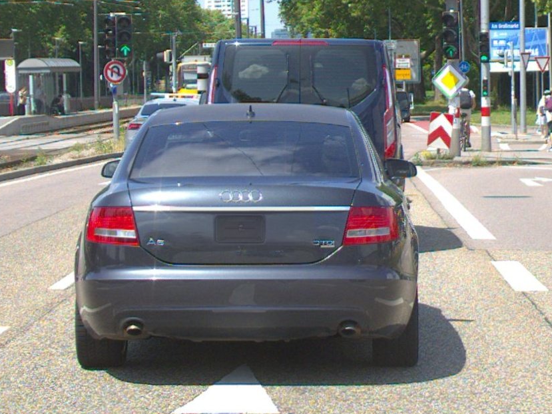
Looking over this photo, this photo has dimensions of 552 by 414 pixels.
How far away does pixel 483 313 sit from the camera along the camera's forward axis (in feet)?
51.0

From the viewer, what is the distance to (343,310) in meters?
11.5

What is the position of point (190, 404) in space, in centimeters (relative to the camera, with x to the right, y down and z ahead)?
(-41, 95, 1111)

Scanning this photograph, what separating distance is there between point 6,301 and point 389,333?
5462 mm

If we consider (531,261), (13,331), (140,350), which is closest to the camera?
(140,350)

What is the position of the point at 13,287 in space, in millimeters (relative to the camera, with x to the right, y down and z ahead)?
(-2016, 611, 17670)

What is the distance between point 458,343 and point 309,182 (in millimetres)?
2561

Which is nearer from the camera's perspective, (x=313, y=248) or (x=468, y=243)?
(x=313, y=248)

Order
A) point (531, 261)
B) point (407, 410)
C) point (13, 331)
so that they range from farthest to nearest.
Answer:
point (531, 261) > point (13, 331) > point (407, 410)

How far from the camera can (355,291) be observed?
11447 mm

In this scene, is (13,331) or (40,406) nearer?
(40,406)

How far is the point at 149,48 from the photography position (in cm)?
5943

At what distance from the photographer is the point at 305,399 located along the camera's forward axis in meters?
11.4

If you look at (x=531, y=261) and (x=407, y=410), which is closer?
(x=407, y=410)

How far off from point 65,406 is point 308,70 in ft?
33.3

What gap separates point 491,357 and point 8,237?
37.1 feet

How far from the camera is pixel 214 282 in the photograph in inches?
448

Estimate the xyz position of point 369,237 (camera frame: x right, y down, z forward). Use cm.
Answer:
(47, 15, 1147)

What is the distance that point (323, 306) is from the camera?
451 inches

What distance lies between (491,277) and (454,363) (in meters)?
5.78

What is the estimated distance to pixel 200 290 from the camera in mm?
11449

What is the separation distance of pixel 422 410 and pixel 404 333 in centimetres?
76

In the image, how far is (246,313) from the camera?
1138 cm
